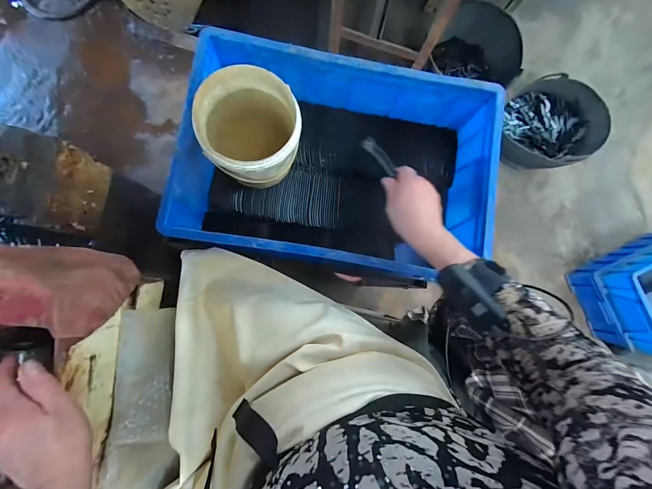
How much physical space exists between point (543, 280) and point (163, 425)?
1570 millimetres

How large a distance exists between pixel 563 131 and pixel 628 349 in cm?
95.2

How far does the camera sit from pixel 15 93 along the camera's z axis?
4.012 feet

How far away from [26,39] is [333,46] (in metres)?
1.267

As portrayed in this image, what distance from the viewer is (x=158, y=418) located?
18.23 inches

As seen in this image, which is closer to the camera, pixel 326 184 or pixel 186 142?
pixel 186 142

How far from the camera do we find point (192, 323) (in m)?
0.516

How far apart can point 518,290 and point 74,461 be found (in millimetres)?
487

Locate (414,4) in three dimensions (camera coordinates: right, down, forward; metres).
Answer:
(0.411, -1.120, 1.378)

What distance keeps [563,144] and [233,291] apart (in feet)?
4.837

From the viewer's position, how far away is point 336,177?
60.9 centimetres

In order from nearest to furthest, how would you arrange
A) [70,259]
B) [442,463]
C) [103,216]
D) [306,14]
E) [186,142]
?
1. [442,463]
2. [70,259]
3. [186,142]
4. [103,216]
5. [306,14]

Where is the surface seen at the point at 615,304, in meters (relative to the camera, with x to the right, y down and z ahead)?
(1.188, 0.247, 1.187)

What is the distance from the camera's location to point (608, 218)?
4.409 feet

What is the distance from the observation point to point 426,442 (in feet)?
0.629

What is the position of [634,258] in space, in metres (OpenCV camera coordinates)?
(1.304, 0.061, 1.227)

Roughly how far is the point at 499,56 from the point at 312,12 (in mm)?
804

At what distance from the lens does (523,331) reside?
0.294 m

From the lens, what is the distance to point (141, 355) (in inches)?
17.77

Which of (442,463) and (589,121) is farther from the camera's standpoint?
(589,121)

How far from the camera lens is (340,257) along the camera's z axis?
1.485 feet

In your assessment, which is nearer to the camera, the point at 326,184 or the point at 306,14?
the point at 326,184

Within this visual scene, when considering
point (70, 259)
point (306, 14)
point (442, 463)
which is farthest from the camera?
point (306, 14)
